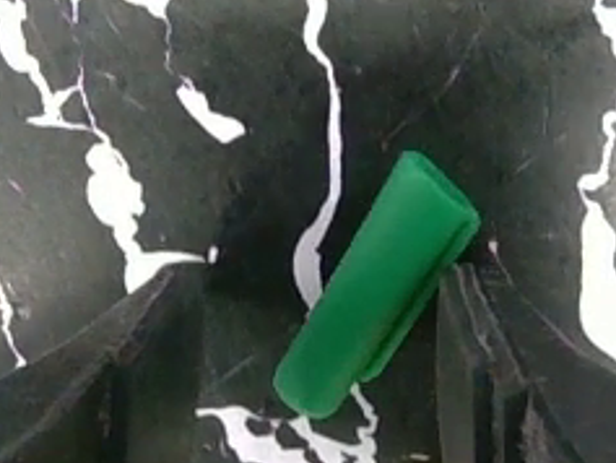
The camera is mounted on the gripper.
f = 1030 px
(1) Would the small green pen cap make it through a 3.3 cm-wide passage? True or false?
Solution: True
